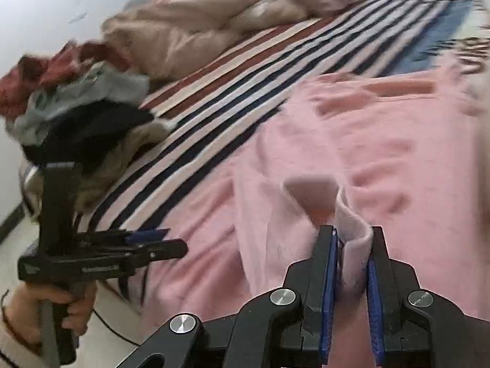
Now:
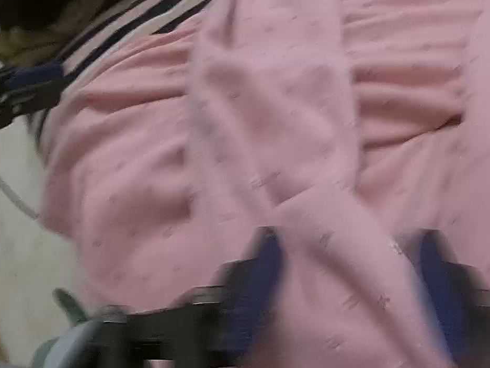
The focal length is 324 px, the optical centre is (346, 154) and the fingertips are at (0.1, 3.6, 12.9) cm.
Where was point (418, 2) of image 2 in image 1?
[381, 120]
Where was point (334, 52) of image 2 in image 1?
[334, 170]
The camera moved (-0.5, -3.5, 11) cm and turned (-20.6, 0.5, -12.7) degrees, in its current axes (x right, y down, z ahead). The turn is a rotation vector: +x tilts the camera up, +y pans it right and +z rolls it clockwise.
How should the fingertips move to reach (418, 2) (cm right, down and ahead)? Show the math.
Match in image 1: (381, 120)
Lens distortion: too large to triangulate
Depth by eye ≈ 26.9 cm
Right of the camera ≈ 6.6 cm
Down from the camera ≈ -13.9 cm
From the fingertips = (right, down, depth) − fingertips = (6.6, -13.9, 26.9) − (0.1, 3.6, 12.9) = (6.5, -17.5, 14.0) cm
Between the fingers? no
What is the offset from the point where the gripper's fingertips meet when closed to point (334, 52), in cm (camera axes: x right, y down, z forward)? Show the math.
Match in image 1: (334, 170)
Lens distortion: small
Corrected for the turn = (334, 170) rotated by (20.6, -0.5, 12.7) degrees = (341, 48)
Parallax in x = 341 − 334 = 7 px, too small to triangulate
Depth by eye ≈ 20.4 cm
Right of the camera ≈ -0.8 cm
Down from the camera ≈ -6.6 cm
From the fingertips = (right, down, depth) − fingertips = (-0.8, -6.6, 20.4) − (0.1, 3.6, 12.9) = (-0.9, -10.2, 7.5) cm
Between the fingers? no
